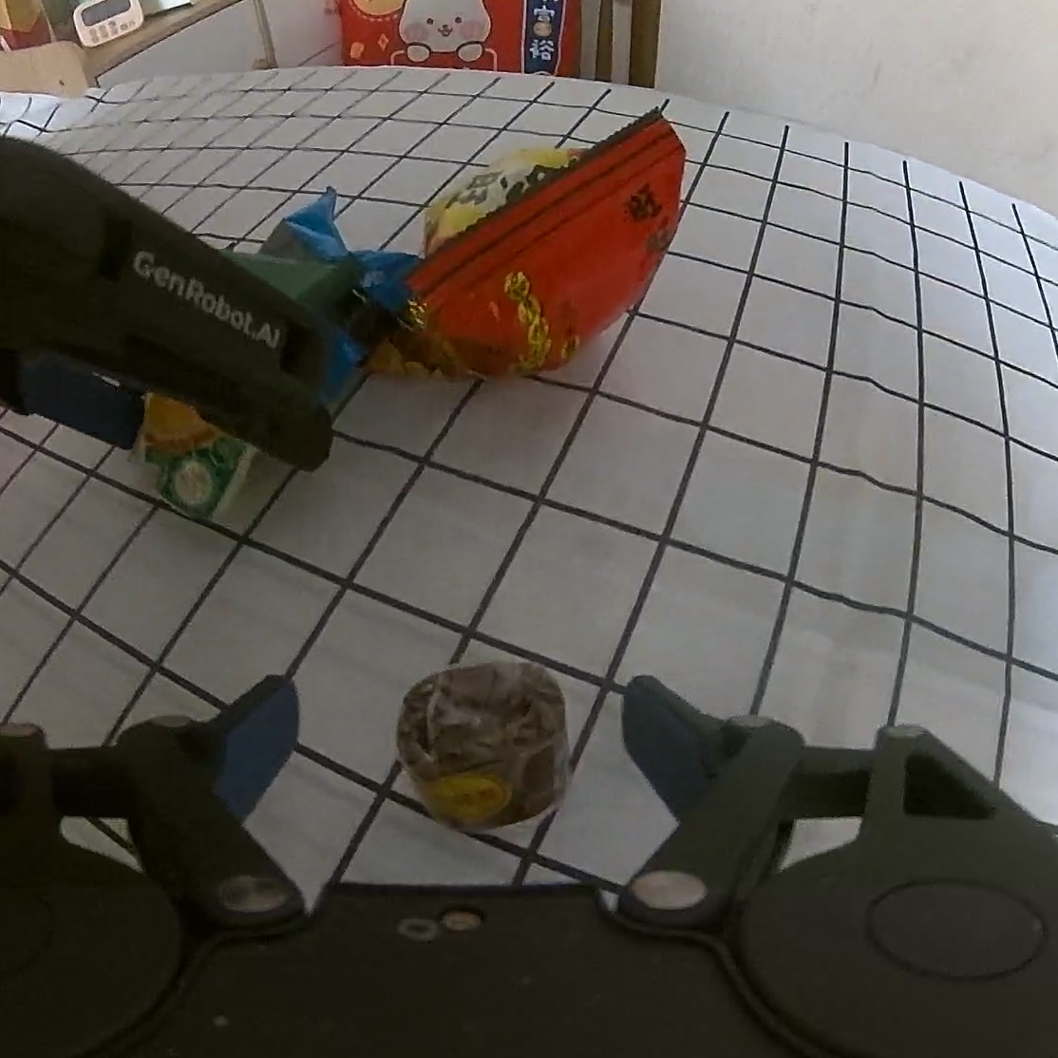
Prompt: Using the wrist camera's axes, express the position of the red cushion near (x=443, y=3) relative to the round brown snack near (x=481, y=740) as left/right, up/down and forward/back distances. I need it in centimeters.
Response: left 3.2 centimetres; up 74.3 centimetres; forward 64.2 centimetres

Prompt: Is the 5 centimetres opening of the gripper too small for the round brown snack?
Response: no

